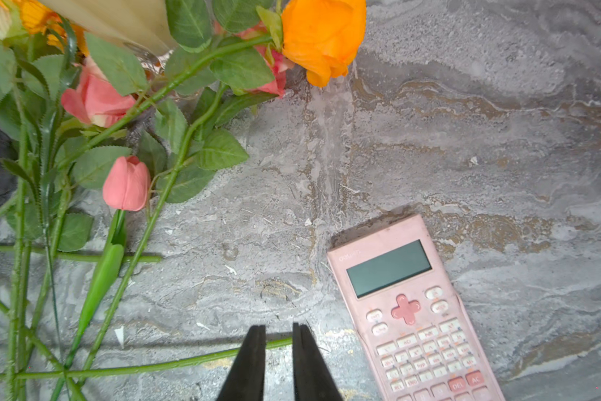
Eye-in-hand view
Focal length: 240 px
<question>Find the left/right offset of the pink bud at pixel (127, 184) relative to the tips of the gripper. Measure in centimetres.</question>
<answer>13.5 centimetres to the left.</answer>
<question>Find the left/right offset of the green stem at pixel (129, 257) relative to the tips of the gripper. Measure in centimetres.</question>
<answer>14.8 centimetres to the left.</answer>
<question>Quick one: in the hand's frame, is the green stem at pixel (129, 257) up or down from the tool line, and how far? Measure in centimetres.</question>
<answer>6.4 centimetres down.</answer>
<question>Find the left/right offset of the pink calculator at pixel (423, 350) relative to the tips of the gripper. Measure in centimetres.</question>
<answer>10.8 centimetres to the right.</answer>
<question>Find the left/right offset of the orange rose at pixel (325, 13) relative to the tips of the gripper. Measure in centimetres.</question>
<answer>2.7 centimetres to the right.</answer>
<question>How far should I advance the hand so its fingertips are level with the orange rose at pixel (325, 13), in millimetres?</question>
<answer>129 millimetres.</answer>
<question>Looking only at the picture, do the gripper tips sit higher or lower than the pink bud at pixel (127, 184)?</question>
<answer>Lower.</answer>
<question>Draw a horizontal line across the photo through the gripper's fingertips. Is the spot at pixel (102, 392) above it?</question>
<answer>No.</answer>
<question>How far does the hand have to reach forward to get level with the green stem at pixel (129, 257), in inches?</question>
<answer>4.8 inches.</answer>
